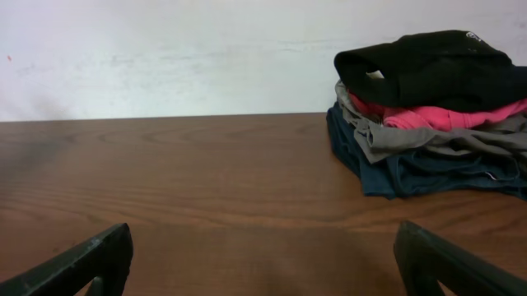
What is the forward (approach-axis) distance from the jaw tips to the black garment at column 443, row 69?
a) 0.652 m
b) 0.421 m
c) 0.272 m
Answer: c
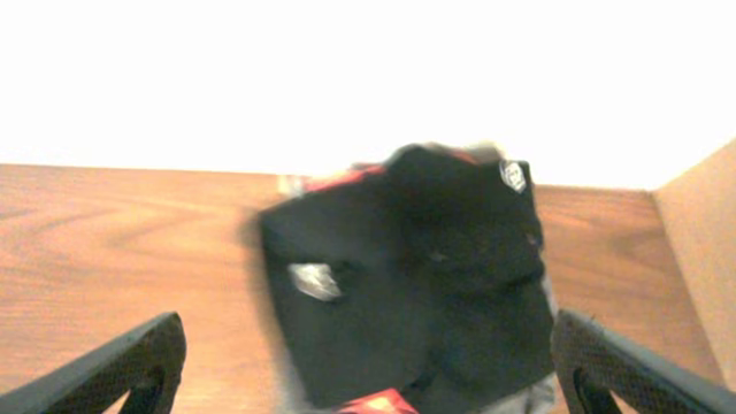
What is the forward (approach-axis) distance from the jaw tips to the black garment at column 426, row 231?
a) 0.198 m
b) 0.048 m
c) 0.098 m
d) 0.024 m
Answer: a
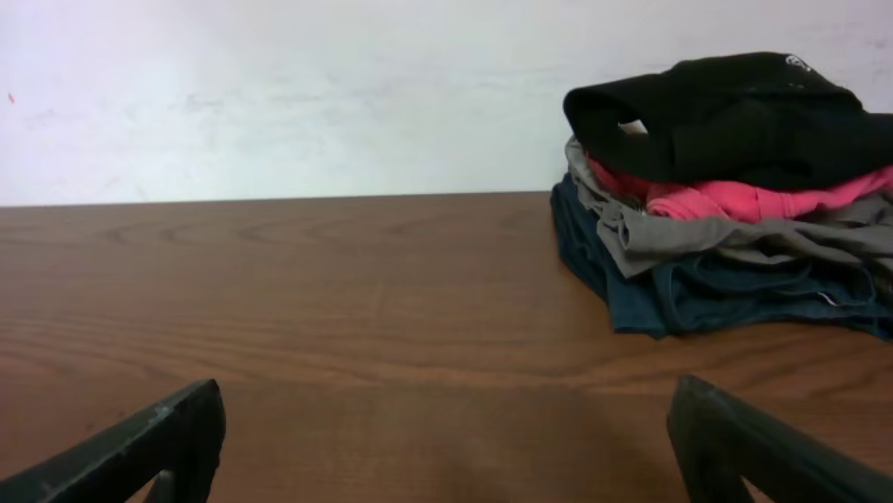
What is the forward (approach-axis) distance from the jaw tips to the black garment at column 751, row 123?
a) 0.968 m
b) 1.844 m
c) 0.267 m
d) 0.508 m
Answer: c
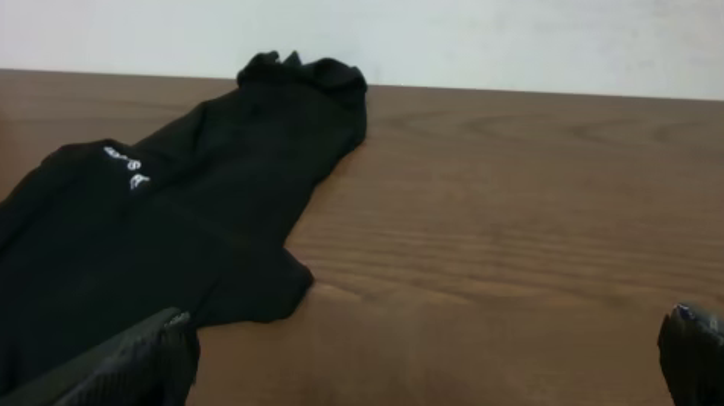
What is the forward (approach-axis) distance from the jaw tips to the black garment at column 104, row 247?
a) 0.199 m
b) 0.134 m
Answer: a
